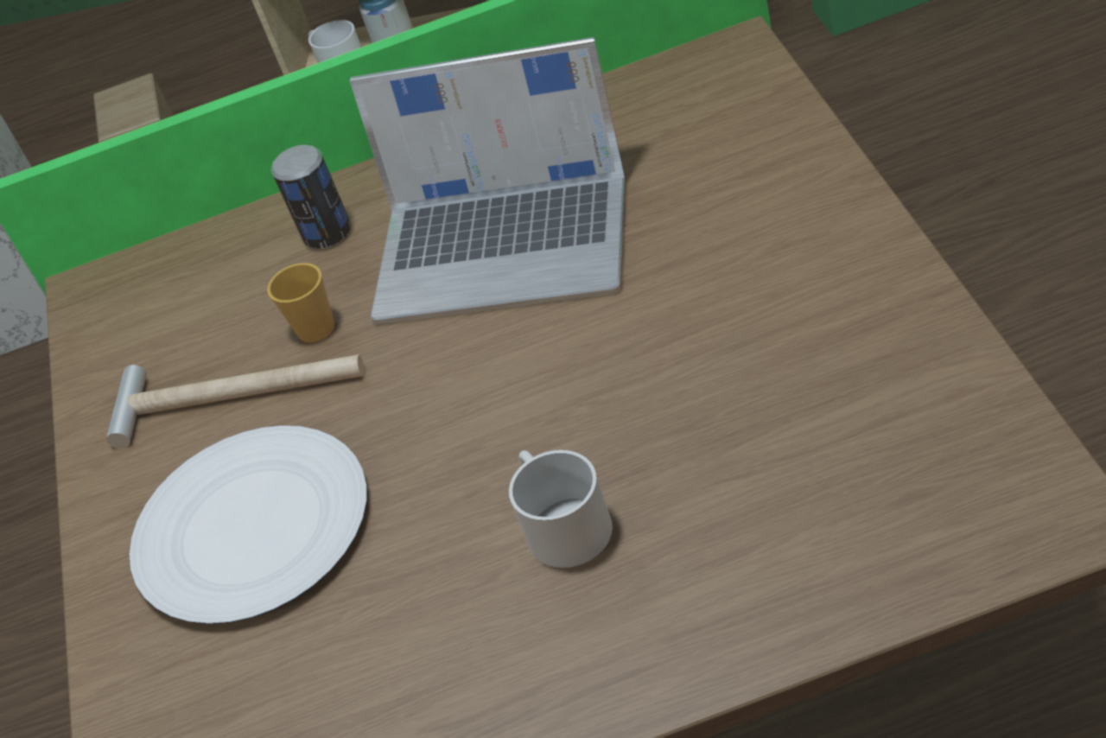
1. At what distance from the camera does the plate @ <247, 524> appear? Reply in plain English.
Measured from the camera, the plate @ <247, 524> is 1.71 meters away.
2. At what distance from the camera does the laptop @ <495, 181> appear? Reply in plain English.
Measured from the camera, the laptop @ <495, 181> is 1.98 meters away.
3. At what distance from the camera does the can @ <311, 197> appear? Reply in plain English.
Measured from the camera, the can @ <311, 197> is 1.96 meters away.
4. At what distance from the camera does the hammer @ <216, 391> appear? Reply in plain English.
Measured from the camera, the hammer @ <216, 391> is 1.85 meters away.
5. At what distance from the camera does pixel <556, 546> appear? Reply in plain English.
Measured from the camera, pixel <556, 546> is 1.55 meters away.
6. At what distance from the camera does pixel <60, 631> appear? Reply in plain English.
Measured from the camera, pixel <60, 631> is 2.89 meters away.
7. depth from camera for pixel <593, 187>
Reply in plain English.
As far as I can tell, pixel <593, 187> is 1.96 meters from the camera.
